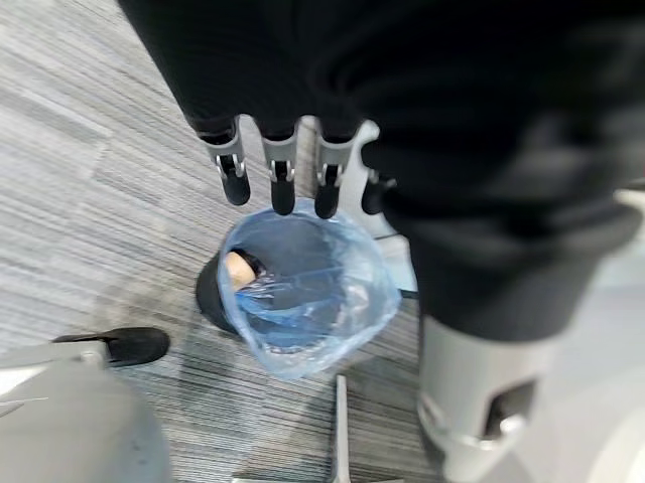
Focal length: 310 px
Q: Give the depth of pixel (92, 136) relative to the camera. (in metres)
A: The camera is 0.529 m from pixel (92, 136).
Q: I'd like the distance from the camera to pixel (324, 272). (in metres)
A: I'd say 0.567 m.
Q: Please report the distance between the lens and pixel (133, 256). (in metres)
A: Estimated at 0.539 m.
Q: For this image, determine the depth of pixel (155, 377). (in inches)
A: Somewhere near 21.1 in.
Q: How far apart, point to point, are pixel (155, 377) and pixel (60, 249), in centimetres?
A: Estimated: 25.5 cm.
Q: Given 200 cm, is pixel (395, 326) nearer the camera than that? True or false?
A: True
